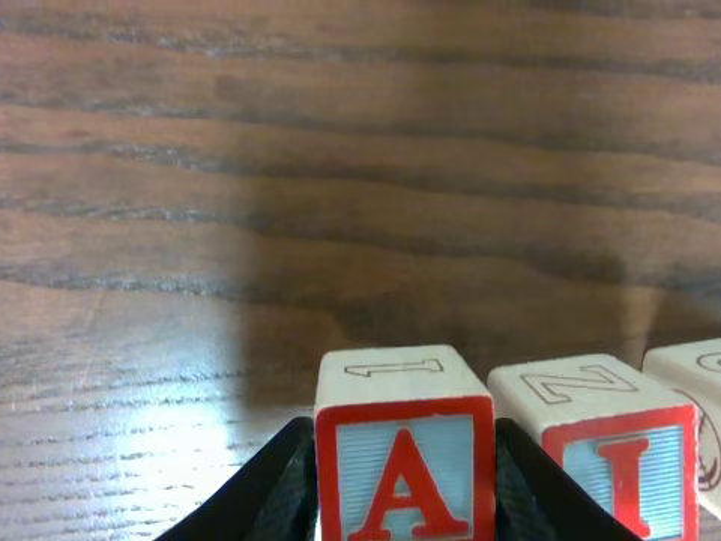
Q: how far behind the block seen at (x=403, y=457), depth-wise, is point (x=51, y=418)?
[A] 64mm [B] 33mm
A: B
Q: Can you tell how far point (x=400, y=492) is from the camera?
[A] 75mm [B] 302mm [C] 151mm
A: A
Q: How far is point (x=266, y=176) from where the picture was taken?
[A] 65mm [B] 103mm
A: B
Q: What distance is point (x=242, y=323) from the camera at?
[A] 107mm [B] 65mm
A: A
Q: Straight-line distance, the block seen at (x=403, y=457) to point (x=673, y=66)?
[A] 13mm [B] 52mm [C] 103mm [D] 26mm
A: C
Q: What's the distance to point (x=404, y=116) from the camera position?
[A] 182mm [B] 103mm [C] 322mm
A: B
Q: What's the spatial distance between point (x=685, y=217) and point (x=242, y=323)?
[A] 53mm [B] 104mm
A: B
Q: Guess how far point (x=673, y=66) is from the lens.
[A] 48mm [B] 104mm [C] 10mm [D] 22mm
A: B
